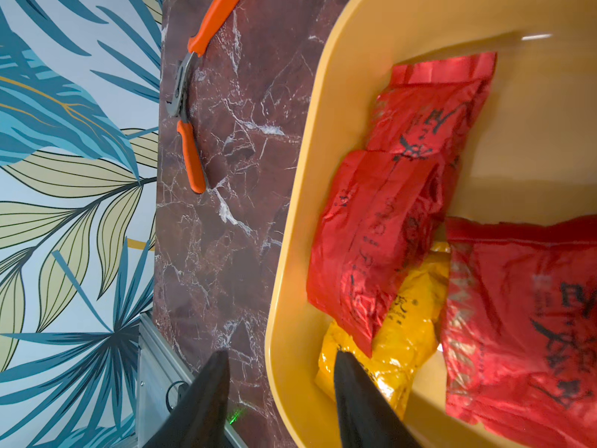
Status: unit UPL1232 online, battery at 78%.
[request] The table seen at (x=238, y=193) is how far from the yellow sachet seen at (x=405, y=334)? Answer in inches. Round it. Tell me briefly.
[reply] It comes to 8 in.
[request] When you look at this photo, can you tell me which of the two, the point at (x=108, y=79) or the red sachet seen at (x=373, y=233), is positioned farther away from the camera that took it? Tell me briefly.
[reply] The point at (x=108, y=79) is deeper.
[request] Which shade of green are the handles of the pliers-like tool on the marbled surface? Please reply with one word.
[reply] Orange
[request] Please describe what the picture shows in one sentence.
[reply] The picture shows a yellow container holding red and yellow packets on a dark marbled surface, with an orange-handled hand tool nearby and a leaf-patterned backdrop at the left.
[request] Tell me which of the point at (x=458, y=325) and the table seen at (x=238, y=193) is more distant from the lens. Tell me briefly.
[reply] My answer is the table seen at (x=238, y=193).
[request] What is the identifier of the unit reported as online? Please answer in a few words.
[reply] Unit UPL1232
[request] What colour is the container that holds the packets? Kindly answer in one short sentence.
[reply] The container is yellow.
